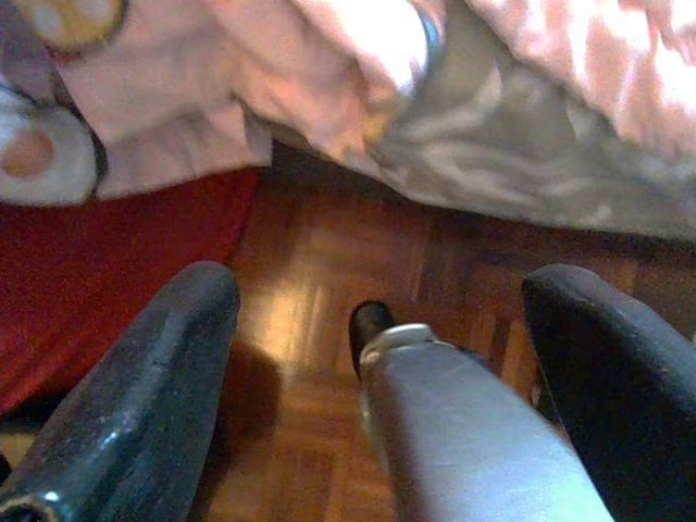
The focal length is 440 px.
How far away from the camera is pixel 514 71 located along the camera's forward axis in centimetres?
25.6

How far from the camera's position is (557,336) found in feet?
0.284

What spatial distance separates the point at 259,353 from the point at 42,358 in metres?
0.314

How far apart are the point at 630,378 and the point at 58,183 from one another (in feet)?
1.016

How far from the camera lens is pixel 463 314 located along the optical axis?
66.0 cm

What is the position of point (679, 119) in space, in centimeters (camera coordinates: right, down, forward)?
(18.4, -7.9, 23.8)

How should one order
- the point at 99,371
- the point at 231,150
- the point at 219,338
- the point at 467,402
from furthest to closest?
the point at 231,150 > the point at 467,402 > the point at 219,338 > the point at 99,371

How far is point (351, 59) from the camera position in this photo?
206 mm

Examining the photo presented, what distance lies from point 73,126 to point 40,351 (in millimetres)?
217

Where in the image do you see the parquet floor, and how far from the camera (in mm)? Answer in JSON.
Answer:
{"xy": [317, 272], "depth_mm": 662}

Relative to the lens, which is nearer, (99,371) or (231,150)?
(99,371)

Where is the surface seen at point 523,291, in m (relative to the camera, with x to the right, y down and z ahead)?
(0.041, 0.007, 0.101)

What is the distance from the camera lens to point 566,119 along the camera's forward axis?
10.91 inches

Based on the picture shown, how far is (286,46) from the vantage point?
21.3cm

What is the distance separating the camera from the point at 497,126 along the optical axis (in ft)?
0.985

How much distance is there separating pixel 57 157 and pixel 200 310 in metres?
0.248

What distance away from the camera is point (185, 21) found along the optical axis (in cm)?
21.8

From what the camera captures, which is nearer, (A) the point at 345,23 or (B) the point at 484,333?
(A) the point at 345,23
